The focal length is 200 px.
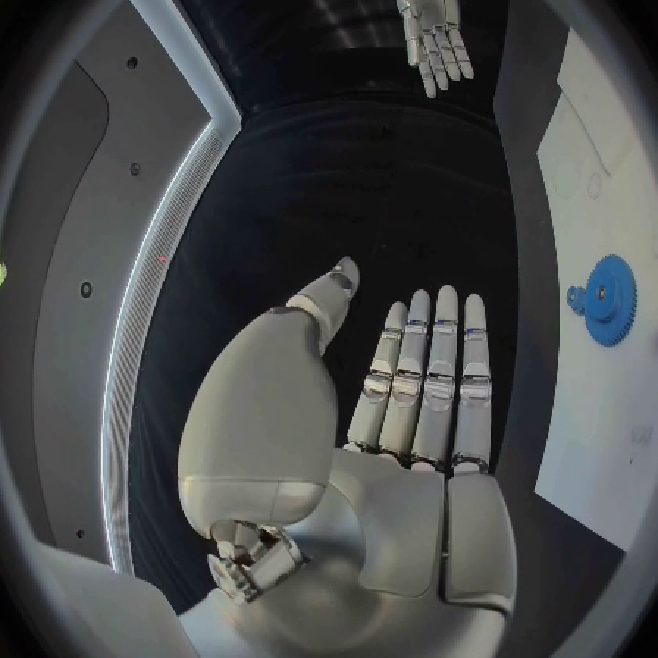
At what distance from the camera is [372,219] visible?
58.1 cm

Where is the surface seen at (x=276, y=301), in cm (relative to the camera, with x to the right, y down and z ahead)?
(-18.1, -7.6, 67.5)

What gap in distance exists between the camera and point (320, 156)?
0.738 meters

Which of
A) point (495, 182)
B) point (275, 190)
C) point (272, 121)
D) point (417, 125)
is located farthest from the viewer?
point (272, 121)

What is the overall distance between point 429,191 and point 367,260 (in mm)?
280

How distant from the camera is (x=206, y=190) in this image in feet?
3.807

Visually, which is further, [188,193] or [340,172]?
[188,193]

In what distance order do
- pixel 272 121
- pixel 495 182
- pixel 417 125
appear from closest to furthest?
pixel 495 182 → pixel 417 125 → pixel 272 121

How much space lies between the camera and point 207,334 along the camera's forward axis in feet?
2.607

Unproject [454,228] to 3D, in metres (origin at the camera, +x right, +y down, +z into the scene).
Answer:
(0.353, -0.231, 0.467)

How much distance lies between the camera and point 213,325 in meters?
0.788

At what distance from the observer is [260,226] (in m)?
0.784

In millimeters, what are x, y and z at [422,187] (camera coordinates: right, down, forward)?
(296, -368, 535)

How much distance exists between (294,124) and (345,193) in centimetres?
65.1

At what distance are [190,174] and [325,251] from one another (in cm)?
129.5

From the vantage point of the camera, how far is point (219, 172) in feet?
3.725

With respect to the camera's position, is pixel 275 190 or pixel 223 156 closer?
pixel 275 190

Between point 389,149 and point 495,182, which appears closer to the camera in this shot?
point 495,182

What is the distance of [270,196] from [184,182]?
885 mm

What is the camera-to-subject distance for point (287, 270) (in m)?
0.676

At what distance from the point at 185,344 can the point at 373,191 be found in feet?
3.298

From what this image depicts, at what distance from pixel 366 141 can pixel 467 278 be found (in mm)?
592

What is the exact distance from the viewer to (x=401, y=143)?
599mm
